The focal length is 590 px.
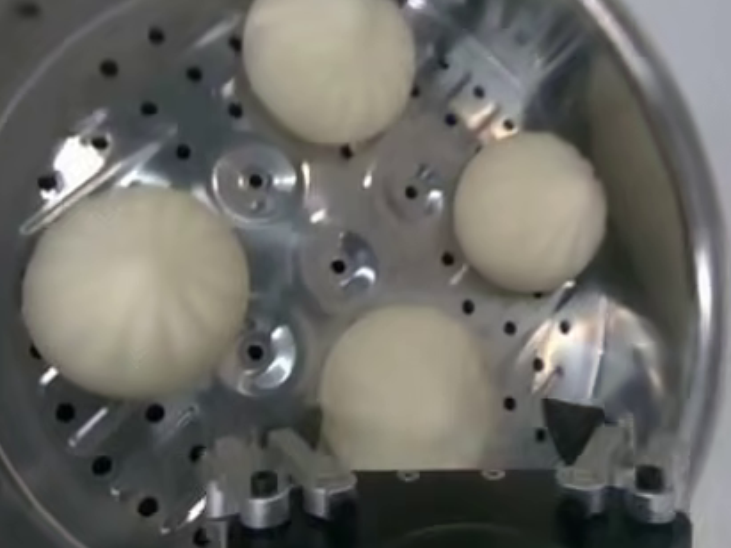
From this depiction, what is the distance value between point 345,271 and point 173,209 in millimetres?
81

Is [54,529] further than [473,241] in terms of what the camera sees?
No

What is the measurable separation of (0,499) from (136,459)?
43 millimetres

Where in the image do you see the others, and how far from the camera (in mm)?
(136,290), 189 mm

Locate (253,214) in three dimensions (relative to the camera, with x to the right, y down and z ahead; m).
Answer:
(-0.047, -0.025, 0.253)

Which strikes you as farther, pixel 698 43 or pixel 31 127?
pixel 698 43

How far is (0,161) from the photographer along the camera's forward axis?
22.8 centimetres

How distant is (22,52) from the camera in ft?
0.741

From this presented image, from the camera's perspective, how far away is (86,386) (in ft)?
0.663

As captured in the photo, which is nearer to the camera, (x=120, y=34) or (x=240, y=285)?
(x=240, y=285)

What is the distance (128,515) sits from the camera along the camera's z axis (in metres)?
0.216

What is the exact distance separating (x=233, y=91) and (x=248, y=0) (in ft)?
0.154

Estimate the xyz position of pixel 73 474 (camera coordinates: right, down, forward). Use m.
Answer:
(-0.103, 0.071, 0.213)

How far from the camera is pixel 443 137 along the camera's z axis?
287 mm

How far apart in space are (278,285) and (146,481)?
8.9 cm

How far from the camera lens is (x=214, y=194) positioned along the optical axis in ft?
0.821

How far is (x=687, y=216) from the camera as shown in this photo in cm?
24.0

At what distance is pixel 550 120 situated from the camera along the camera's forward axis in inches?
11.45
